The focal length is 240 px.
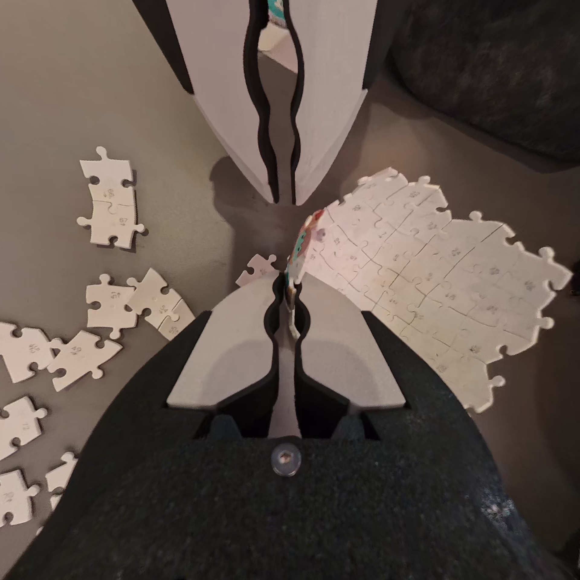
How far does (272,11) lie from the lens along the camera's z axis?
0.627ft

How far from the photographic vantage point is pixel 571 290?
0.825 ft

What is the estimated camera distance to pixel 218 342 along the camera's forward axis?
0.081 metres

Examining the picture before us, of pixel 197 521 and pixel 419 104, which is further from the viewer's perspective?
pixel 419 104

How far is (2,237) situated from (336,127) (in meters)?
0.203

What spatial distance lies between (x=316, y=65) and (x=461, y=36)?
198 mm

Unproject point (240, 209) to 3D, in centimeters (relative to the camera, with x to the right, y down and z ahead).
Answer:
(-3.7, -6.0, 18.1)

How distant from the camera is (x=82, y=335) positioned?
153 millimetres

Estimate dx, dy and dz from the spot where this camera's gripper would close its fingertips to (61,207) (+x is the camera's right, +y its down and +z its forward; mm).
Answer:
(-145, -43, 13)

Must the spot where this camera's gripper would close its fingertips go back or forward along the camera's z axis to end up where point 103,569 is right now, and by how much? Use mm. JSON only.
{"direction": "back", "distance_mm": 106}

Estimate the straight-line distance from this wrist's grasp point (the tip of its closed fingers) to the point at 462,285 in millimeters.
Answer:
108

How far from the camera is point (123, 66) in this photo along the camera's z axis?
0.547 feet

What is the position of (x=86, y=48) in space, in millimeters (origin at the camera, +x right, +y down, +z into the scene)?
(-136, -161, 162)

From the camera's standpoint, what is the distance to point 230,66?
0.275ft

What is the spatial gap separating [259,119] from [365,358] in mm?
97

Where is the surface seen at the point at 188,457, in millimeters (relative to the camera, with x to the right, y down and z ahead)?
(-20, 34, 49)

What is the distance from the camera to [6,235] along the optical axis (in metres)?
0.149

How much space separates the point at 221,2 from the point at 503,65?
238 millimetres

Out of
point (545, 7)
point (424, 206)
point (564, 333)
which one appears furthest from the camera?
point (564, 333)

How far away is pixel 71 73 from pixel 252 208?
0.468 feet

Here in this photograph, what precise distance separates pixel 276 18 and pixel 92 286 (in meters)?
0.244

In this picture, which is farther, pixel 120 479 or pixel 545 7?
pixel 545 7

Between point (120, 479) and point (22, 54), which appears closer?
point (120, 479)

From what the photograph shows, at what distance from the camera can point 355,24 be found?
7.3cm

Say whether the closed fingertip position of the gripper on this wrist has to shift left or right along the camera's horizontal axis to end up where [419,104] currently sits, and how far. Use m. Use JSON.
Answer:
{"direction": "right", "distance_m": 0.118}

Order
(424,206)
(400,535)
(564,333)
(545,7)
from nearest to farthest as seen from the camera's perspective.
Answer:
(400,535)
(424,206)
(545,7)
(564,333)

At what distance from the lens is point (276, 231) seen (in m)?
0.187
